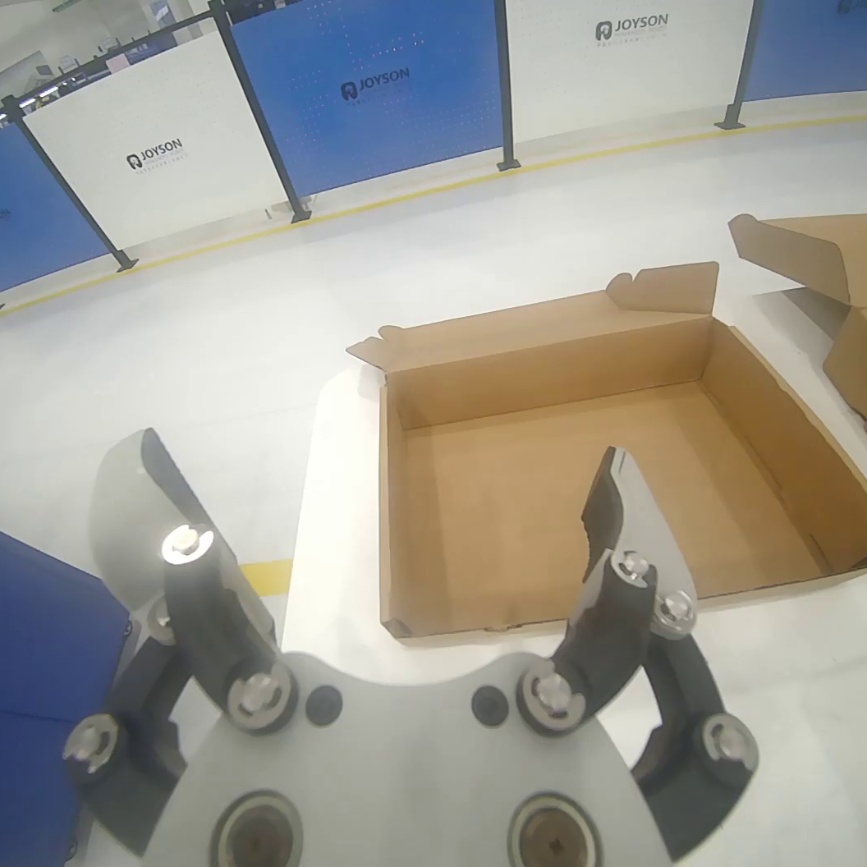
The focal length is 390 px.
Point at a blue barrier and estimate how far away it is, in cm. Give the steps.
Position in the image: (365, 89)
Opposite edges: (262, 108), (496, 49)
Size in pixels = sqrt((496 - 262)**2 + (108 - 49)**2) = 241 px
True size ~ 143.9 cm
Depth = focal length * true size / size in pixels = 390 * 143.9 / 241 = 232.9 cm
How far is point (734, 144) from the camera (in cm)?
226.1
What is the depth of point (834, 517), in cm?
24.8
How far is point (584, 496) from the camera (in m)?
0.333
